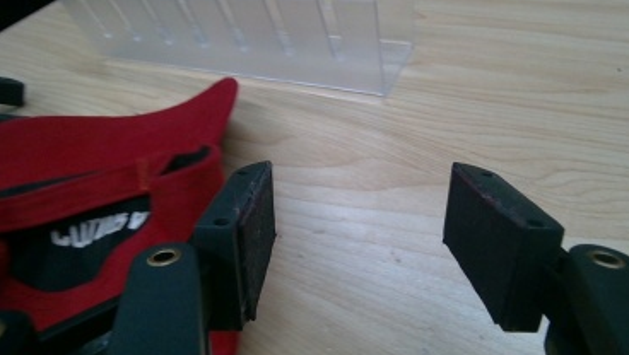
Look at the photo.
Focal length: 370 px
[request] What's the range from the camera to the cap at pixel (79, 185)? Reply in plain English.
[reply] Seen from the camera, the cap at pixel (79, 185) lies at a depth of 209 millimeters.
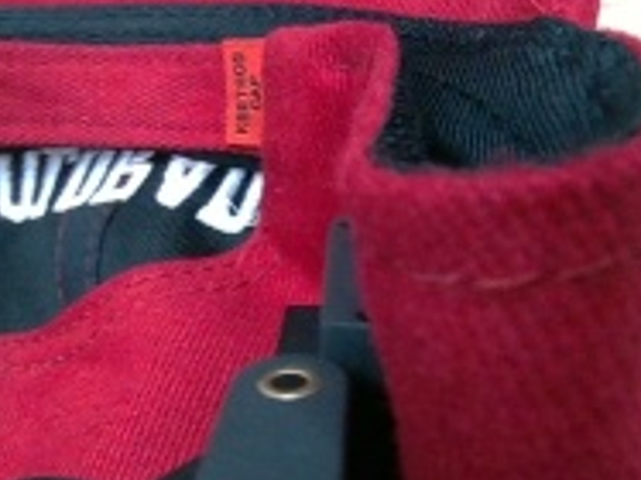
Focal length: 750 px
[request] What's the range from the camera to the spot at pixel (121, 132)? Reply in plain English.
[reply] Seen from the camera, the spot at pixel (121, 132) lies at a depth of 131 millimeters.
